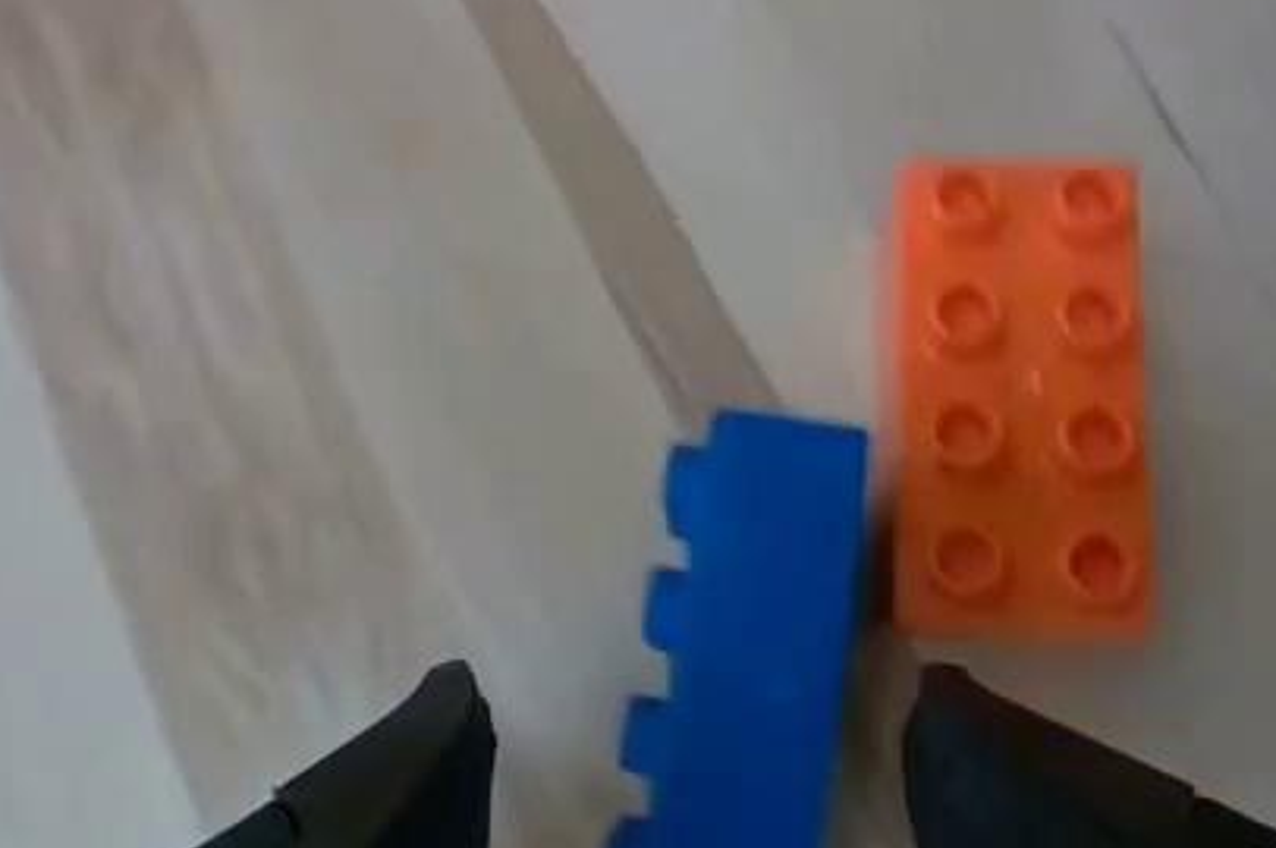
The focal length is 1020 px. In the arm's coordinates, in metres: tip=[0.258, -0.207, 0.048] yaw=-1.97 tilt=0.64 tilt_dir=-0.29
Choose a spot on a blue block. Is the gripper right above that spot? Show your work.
Blue block: pixel (727, 742)
Where the gripper would land: (694, 728)
Error right in the image ≈ 0.004 m
Error up in the image ≈ -0.002 m
Image right, in the arm's axes = (cos(yaw), sin(yaw)) = (cos(-1.97), sin(-1.97)) = (-0.389, -0.921)
Image up, in the arm's axes = (-sin(yaw), cos(yaw)) = (0.921, -0.389)
Move = error right × image right + error up × image up = 0.004 × (-0.389, -0.921) + (-0.002) × (0.921, -0.389) = (-0.003, -0.003) m
Target = tip + move = (0.258, -0.207) + (-0.003, -0.003) = (0.255, -0.210) m
Distance to move = √((-0.003)² + (-0.003)²) = 0.004 m
Lined up (within 0.02 m)? 0.004 < 0.02, so yes
